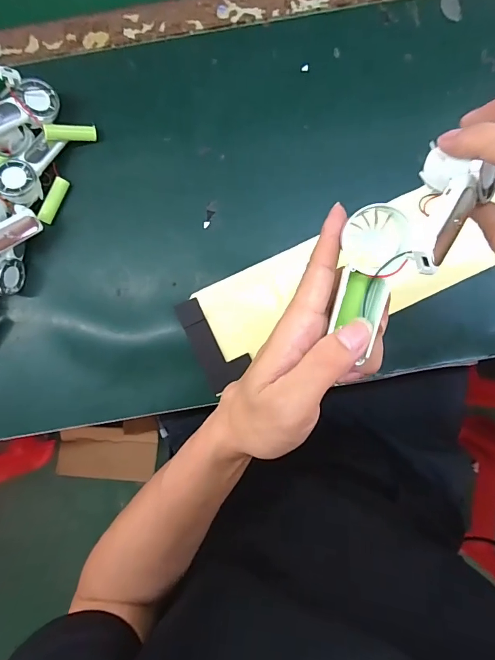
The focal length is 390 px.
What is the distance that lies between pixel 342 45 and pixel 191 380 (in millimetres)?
395

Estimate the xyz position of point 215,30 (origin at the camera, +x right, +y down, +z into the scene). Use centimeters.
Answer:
(-3.5, -32.9, 41.5)

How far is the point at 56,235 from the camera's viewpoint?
1.410 ft

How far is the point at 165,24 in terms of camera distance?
0.418 meters

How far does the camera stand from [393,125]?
39.0 centimetres

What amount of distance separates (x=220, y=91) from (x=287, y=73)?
7.6 cm

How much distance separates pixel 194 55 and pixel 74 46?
13.2cm

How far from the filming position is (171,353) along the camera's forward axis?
41.3 centimetres

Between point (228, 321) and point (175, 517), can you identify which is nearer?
point (175, 517)

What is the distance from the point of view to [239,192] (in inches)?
16.47

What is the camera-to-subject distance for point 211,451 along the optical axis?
27.1 centimetres

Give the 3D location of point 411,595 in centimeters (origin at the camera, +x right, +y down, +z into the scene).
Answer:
(12.7, 20.5, 31.1)

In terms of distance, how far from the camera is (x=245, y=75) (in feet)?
1.369

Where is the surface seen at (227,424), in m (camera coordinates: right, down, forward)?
(-0.013, 0.061, 0.260)

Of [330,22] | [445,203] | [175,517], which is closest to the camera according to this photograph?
[445,203]

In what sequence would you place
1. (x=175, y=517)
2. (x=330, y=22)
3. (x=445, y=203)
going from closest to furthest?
(x=445, y=203), (x=175, y=517), (x=330, y=22)

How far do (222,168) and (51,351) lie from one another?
27.2 centimetres

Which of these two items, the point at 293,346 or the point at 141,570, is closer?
the point at 293,346

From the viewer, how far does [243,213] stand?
41.7 centimetres

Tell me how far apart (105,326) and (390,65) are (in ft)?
1.350

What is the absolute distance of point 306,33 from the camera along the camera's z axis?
41.1 centimetres

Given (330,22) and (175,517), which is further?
(330,22)

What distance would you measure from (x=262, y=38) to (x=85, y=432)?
996 millimetres
